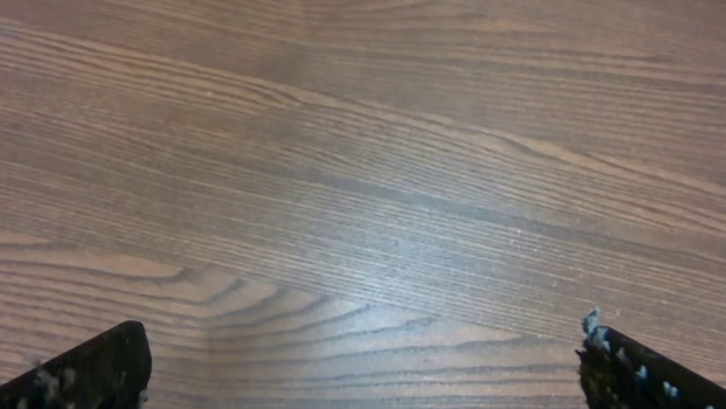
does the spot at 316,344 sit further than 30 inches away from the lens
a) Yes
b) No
b
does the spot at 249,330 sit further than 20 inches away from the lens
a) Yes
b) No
b
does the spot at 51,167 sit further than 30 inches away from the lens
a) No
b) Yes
a
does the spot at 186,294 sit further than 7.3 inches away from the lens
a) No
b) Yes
b
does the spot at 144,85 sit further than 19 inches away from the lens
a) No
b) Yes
a
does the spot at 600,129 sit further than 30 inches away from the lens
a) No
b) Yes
a
